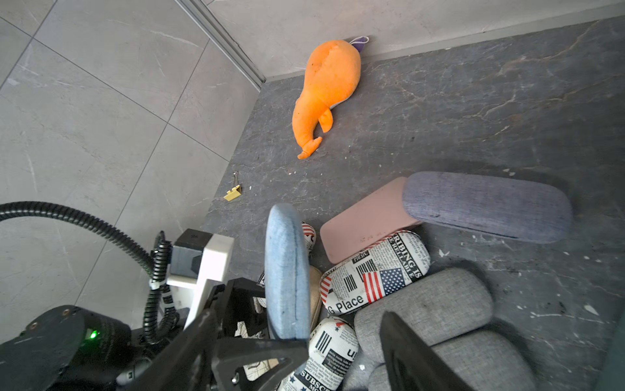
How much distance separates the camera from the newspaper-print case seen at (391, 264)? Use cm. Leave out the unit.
28.6
